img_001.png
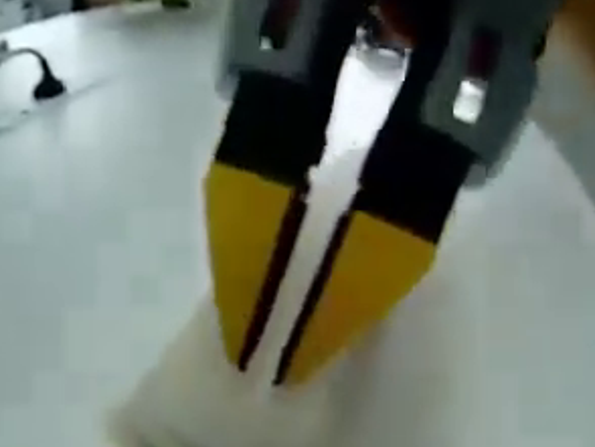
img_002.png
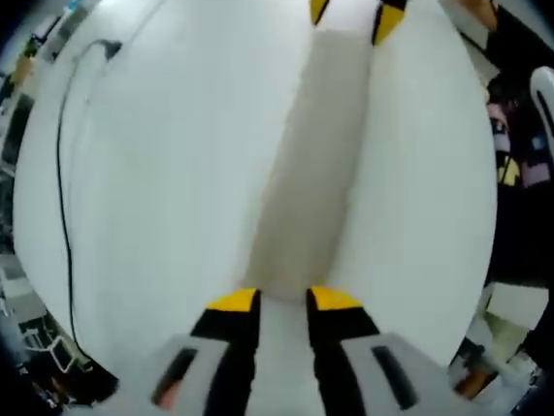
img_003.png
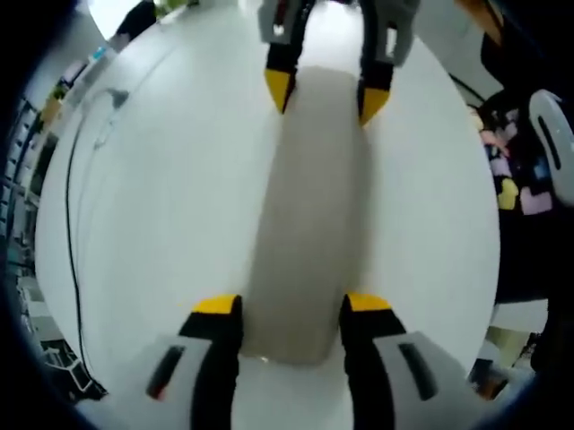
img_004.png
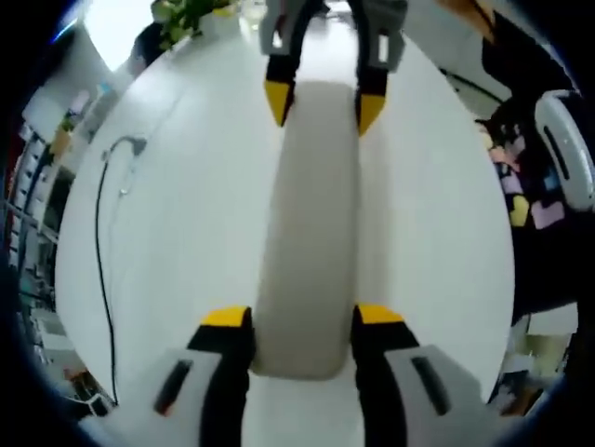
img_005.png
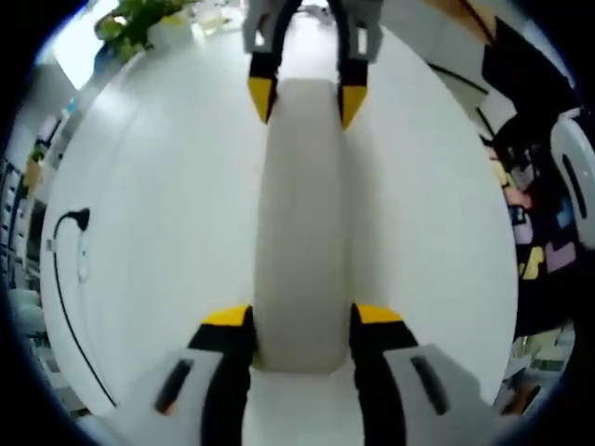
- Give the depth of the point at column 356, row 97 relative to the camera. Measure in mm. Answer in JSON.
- {"result_mm": 130}
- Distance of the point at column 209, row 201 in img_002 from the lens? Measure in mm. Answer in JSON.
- {"result_mm": 160}
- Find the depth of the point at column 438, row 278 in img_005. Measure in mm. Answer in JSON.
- {"result_mm": 126}
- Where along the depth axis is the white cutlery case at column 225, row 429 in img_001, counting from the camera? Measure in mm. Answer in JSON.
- {"result_mm": 107}
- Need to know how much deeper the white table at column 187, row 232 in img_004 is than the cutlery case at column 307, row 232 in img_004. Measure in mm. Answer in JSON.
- {"result_mm": 79}
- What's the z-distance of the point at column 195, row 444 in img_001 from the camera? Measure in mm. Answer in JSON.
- {"result_mm": 102}
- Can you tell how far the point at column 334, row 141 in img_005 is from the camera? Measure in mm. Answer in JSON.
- {"result_mm": 122}
